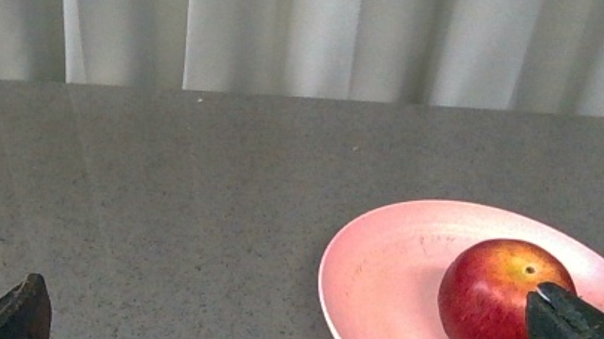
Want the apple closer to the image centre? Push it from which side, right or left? right
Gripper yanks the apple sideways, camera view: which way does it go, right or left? left
